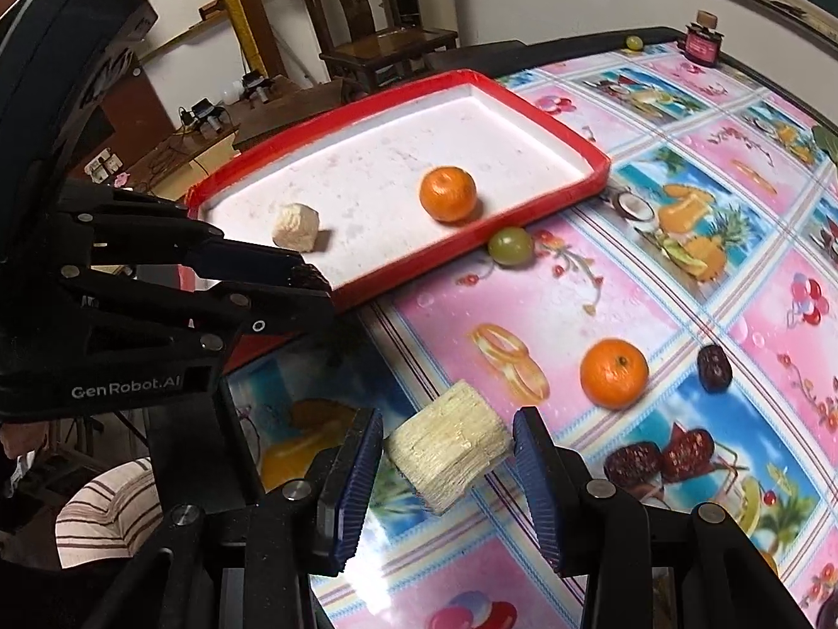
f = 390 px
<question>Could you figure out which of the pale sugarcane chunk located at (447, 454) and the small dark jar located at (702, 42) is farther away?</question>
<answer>The small dark jar</answer>
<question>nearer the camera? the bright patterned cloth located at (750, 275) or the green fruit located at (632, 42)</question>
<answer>The bright patterned cloth</answer>
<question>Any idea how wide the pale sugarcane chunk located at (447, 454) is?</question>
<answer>0.033 m</answer>
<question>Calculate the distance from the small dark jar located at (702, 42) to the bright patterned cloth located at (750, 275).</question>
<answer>0.451 m</answer>
